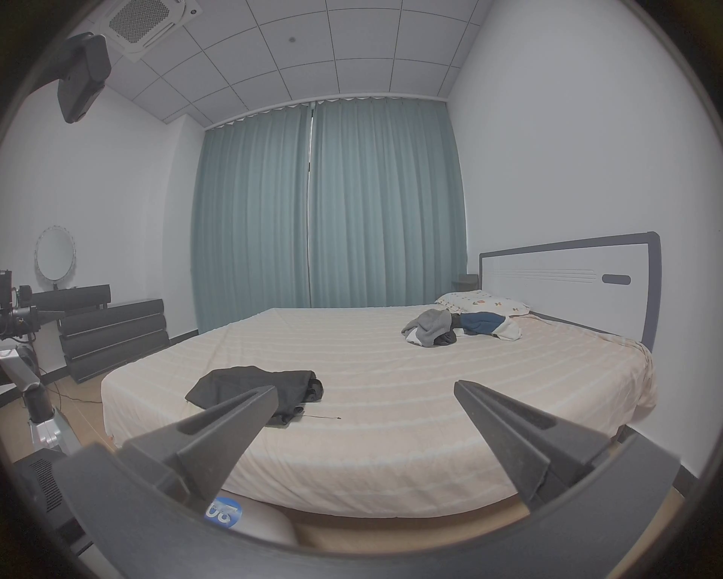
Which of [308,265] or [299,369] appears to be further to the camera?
[308,265]

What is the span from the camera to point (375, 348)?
753 mm

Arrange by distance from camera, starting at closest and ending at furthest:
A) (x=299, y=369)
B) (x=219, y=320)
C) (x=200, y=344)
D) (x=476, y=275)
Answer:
(x=299, y=369) < (x=200, y=344) < (x=476, y=275) < (x=219, y=320)

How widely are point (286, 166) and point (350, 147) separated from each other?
2.416 ft

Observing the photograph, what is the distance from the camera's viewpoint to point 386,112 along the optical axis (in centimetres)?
180.1

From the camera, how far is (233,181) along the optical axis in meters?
1.892

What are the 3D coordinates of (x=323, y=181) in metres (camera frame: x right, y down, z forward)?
(-0.396, -1.139, 1.872)

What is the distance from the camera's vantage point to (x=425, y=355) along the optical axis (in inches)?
25.93

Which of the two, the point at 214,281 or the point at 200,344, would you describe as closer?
the point at 200,344

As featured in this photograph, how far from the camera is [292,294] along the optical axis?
195.8 centimetres

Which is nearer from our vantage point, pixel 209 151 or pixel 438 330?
pixel 438 330

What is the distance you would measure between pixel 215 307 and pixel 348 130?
101.69 inches

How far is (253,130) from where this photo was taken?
72.04 inches

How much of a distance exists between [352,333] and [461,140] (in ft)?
7.585

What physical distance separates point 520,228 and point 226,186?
9.788 ft

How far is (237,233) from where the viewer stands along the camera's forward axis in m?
1.933

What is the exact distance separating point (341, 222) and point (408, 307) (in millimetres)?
1056

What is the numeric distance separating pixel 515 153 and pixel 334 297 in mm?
1991

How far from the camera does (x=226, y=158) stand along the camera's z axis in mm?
1868

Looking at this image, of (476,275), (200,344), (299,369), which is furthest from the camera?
(476,275)

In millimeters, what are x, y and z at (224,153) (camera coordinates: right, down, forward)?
(-1756, -1751, 1861)

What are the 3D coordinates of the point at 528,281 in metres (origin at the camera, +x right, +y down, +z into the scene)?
(1.104, -0.056, 1.046)

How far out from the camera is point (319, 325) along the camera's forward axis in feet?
3.738
